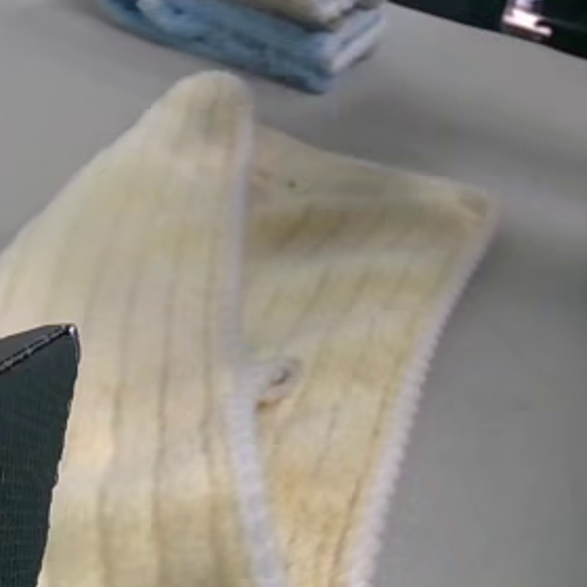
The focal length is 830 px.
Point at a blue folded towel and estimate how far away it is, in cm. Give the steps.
Pixel: (225, 24)
Opposite edges: (102, 10), (366, 54)
Apparent size = sqrt((366 - 102)^2 + (54 - 10)^2) = 268 px
Physical size: about 16.8 cm
Distance = focal length * physical size / apparent size = 830 * 16.8 / 268 = 52.0 cm
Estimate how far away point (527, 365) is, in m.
0.295
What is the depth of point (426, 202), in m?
0.382
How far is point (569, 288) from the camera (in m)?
0.347
